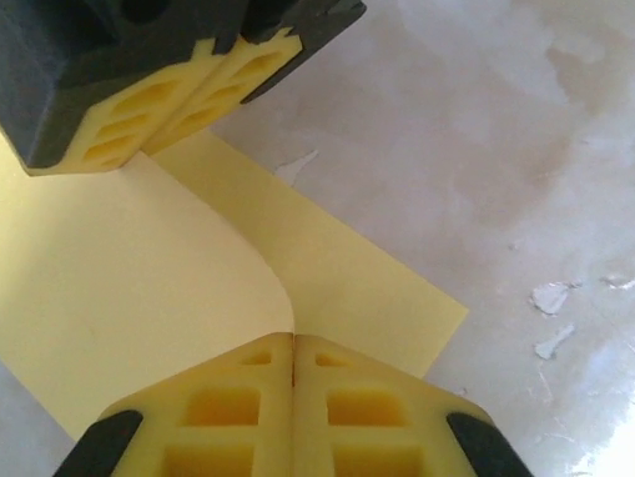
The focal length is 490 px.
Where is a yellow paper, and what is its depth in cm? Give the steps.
Location: (354, 296)
Endpoints: (179, 180), (435, 356)
Size in the image = √((435 - 179)² + (356 - 180)²) = 311 px
True size ≈ 8.5 cm
Depth = focal length × true size / size in the image = 490 × 8.5 / 311 = 13.4 cm
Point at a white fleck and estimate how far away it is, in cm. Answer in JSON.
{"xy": [545, 349], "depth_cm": 11.3}
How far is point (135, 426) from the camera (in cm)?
6.1
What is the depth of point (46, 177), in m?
0.155
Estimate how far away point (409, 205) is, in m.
0.127
